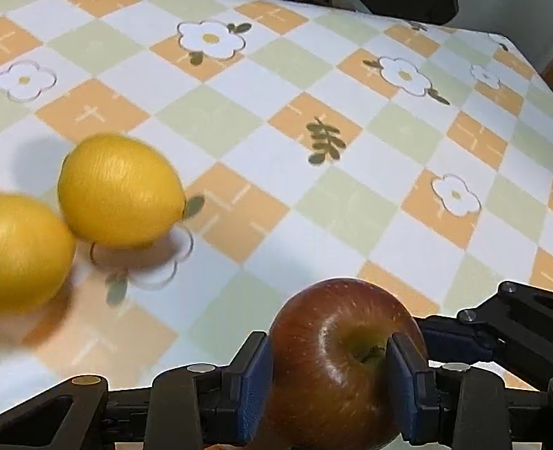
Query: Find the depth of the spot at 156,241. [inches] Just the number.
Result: 10.9
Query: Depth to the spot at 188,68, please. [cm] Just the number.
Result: 37.3
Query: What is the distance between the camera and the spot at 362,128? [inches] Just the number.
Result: 15.3
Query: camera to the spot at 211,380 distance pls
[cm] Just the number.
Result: 11.1
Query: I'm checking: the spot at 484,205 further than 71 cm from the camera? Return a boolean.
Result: False
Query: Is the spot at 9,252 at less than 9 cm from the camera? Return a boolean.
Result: False
